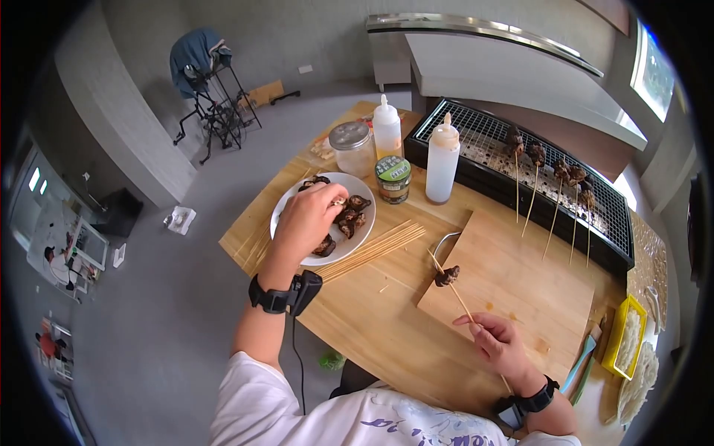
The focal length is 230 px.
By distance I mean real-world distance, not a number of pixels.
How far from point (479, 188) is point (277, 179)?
46.1 cm

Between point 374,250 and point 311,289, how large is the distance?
0.454 ft

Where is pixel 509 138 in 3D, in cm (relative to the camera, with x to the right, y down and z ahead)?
(31.3, -18.4, 36.6)

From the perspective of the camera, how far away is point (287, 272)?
25.2 cm

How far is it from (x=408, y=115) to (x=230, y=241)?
570 millimetres

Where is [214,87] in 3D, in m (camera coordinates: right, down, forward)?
(-1.475, -1.457, 1.685)

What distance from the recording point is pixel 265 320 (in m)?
0.259

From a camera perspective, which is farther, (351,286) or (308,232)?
(351,286)

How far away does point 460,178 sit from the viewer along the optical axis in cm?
44.9

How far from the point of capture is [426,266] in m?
0.358

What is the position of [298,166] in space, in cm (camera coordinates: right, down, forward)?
(-14.4, -15.2, 53.5)

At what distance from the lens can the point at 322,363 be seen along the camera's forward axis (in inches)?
29.50

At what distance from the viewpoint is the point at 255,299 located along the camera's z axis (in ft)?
0.796

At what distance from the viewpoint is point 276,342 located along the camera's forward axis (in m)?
0.291

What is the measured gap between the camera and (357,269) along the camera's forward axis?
376mm

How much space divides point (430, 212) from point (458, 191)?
0.085m

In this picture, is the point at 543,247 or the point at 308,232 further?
the point at 543,247

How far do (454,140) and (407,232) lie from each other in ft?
0.585

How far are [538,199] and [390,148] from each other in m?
0.306

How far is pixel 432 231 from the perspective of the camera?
1.280ft
